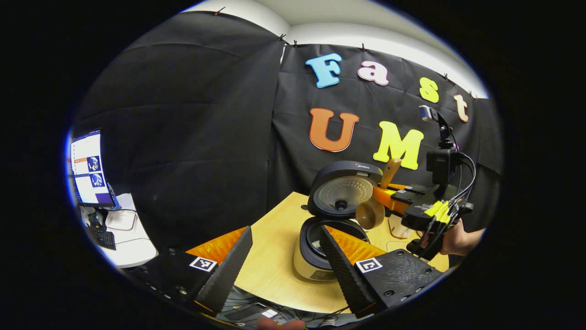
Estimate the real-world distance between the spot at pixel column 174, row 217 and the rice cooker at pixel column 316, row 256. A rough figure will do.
31 inches
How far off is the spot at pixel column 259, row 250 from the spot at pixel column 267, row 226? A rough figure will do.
6 inches
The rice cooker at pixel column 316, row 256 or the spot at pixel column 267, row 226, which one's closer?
The rice cooker at pixel column 316, row 256
